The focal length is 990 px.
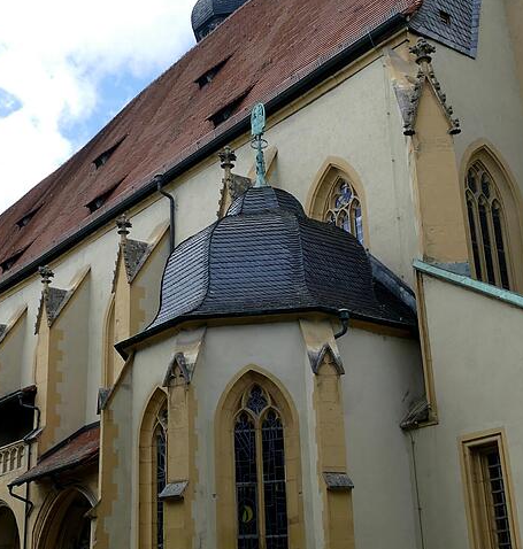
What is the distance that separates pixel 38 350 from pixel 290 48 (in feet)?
25.7

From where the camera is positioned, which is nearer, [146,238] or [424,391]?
[424,391]

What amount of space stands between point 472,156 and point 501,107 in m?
1.28

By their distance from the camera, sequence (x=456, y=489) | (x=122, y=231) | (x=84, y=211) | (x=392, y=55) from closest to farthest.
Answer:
(x=456, y=489) → (x=392, y=55) → (x=122, y=231) → (x=84, y=211)

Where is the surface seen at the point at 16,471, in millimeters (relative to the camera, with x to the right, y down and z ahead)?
(-4655, 3744, 18836)

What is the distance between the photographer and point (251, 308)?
1150 centimetres

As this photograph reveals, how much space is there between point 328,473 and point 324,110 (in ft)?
21.9

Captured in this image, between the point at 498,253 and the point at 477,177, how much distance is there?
1.17m

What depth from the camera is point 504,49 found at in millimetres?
15820

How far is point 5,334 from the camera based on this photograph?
22208mm

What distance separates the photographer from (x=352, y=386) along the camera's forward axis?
1148cm

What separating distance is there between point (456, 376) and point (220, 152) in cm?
688

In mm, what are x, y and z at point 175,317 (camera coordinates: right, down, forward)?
(-1015, 506, 11641)

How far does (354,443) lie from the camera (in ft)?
36.6

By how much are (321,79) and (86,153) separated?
1458 cm

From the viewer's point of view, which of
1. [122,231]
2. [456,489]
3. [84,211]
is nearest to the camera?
[456,489]

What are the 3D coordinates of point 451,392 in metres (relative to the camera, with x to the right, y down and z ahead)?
(2.13, 1.32, 11.20)

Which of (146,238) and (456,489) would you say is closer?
(456,489)

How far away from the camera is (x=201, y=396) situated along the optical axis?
11.2 meters

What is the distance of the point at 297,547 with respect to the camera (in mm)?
10604

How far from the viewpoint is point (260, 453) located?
1113 centimetres

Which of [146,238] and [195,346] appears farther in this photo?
[146,238]

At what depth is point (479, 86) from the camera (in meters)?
14.9
